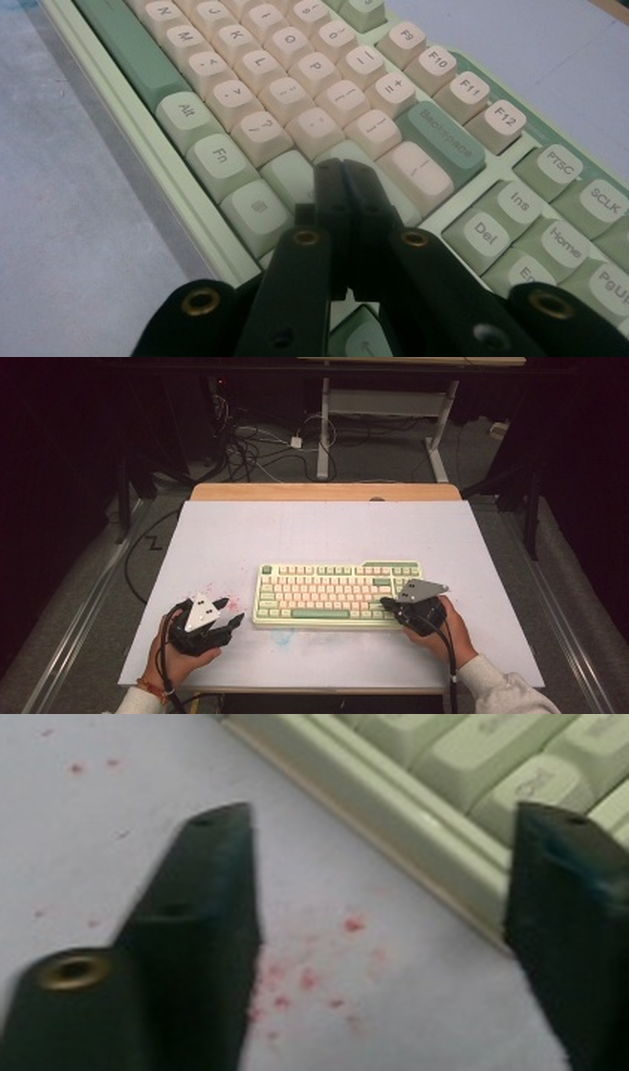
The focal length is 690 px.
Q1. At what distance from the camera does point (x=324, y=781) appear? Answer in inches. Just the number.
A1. 7.2

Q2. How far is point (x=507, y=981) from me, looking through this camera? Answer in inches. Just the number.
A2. 6.1

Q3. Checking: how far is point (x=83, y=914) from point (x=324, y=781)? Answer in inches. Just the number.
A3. 2.9

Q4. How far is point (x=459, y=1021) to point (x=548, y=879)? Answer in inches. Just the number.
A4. 2.5

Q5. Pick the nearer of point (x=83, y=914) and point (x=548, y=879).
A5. point (x=548, y=879)

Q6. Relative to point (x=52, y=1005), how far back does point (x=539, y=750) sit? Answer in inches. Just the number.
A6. 3.3

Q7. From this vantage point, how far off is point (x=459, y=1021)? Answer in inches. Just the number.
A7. 6.0

